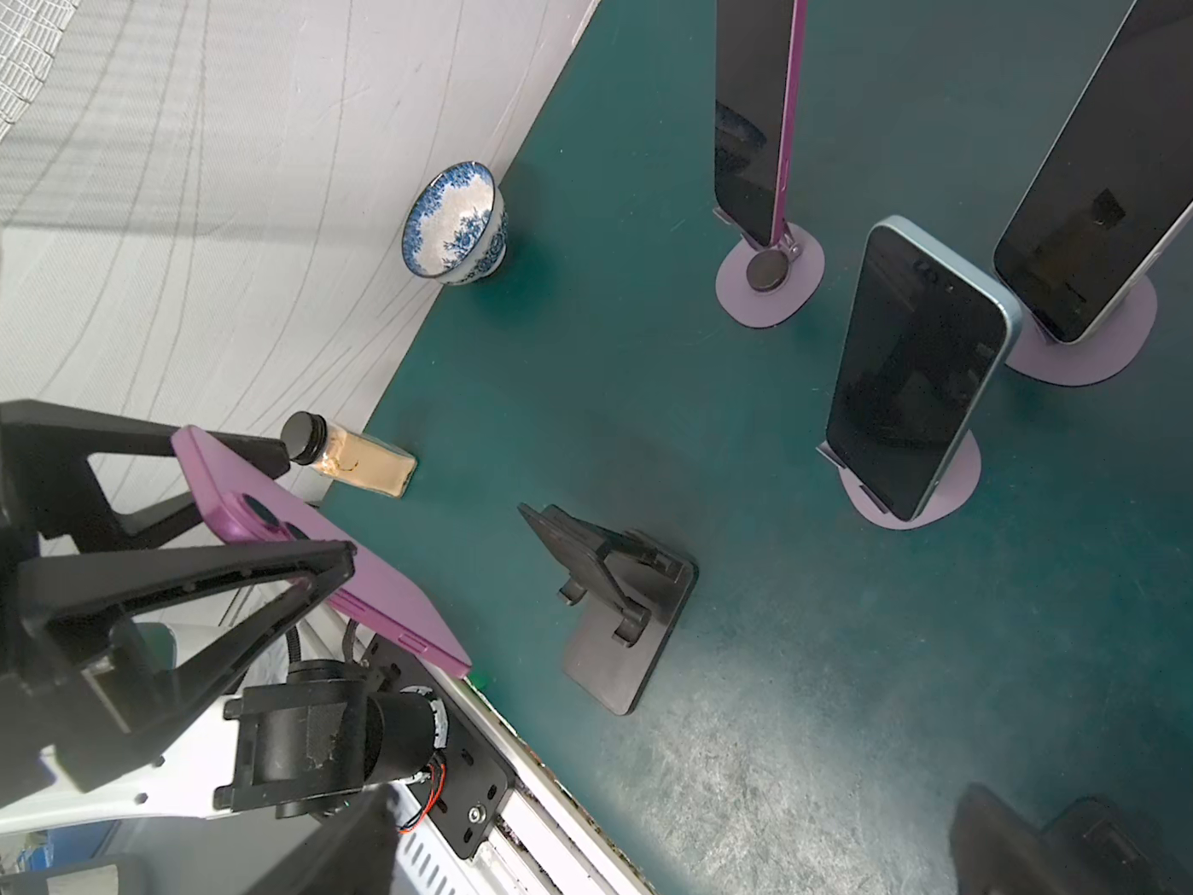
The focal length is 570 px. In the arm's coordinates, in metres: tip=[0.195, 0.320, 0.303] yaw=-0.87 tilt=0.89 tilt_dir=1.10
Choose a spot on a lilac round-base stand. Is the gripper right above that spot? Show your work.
Lilac round-base stand: pixel (1079, 364)
Where the gripper would land: (879, 748)
Error right in the image ≈ 0.137 m
Error up in the image ≈ 0.206 m
Image right, in the arm's axes = (cos(yaw), sin(yaw)) = (cos(-0.87), sin(-0.87)) = (0.645, -0.764)
Image up, in the arm's axes = (-sin(yaw), cos(yaw)) = (0.764, 0.645)
Move = error right · image right + error up · image up = 0.137 · (0.645, -0.764) + 0.206 · (0.764, 0.645) = (0.246, 0.028) m
New position = tip + move = (0.195, 0.320) + (0.246, 0.028) = (0.441, 0.348) m
Distance to move = √(0.246² + 0.028²) = 0.248 m
Lined up (within 0.02 m)? 0.248 ≥ 0.02, so no
